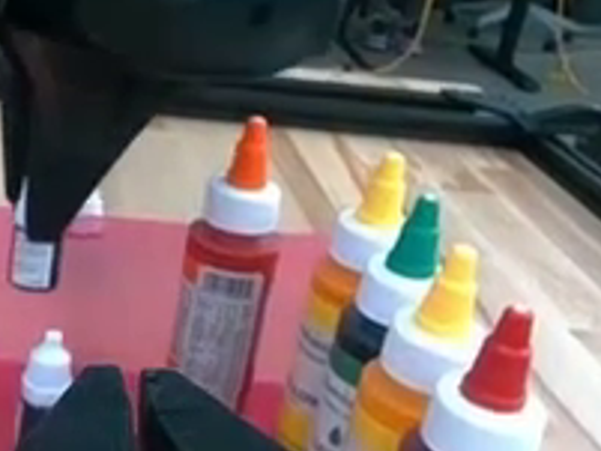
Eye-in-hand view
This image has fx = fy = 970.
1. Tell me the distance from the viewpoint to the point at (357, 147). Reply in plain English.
Measured from the camera, the point at (357, 147) is 76.8 cm away.
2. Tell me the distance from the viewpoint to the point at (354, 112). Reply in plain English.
Measured from the camera, the point at (354, 112) is 80.9 cm away.
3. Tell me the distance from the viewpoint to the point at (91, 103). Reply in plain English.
Measured from the camera, the point at (91, 103) is 30.4 cm away.
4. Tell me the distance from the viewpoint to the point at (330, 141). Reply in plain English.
Measured from the camera, the point at (330, 141) is 77.3 cm away.
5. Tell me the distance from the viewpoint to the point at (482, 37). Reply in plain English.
Measured from the camera, the point at (482, 37) is 428.2 cm away.
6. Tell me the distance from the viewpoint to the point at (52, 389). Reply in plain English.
Measured from the camera, the point at (52, 389) is 33.3 cm away.
